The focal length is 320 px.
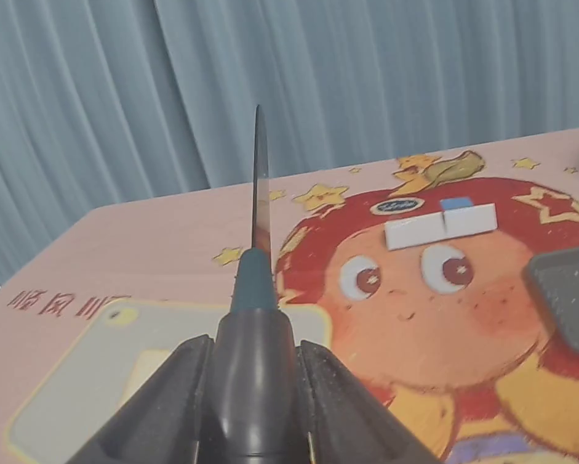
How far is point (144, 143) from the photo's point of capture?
1.083 m

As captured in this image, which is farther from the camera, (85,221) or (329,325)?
(85,221)

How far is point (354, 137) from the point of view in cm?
101.6

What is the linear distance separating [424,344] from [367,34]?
899 mm

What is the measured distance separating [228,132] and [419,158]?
2.352ft

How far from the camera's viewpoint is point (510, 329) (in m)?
0.215

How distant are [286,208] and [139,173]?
0.906 m

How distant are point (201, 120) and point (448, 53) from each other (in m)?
0.819

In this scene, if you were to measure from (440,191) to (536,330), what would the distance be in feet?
0.771

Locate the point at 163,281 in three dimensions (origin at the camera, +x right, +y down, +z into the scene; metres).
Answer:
(-0.149, 0.063, 0.368)

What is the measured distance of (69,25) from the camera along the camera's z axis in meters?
0.857

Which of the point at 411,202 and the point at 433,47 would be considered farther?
the point at 433,47

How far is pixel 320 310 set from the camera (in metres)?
0.279

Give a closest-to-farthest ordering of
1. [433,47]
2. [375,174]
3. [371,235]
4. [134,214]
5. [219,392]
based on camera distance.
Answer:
1. [219,392]
2. [371,235]
3. [375,174]
4. [134,214]
5. [433,47]

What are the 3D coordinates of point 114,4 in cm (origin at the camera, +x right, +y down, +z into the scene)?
(-58.1, -75.1, 80.1)

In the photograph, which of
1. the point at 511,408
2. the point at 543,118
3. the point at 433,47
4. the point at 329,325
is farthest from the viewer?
the point at 543,118

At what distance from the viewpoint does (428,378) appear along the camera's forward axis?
0.675ft

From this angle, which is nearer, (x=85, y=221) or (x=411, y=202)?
(x=411, y=202)

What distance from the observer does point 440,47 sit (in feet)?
2.683

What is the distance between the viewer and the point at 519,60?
0.834 metres

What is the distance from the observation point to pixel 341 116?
0.981 metres

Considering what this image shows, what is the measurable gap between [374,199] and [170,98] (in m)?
0.857

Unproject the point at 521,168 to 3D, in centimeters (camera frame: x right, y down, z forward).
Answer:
(33.2, -7.8, 39.9)
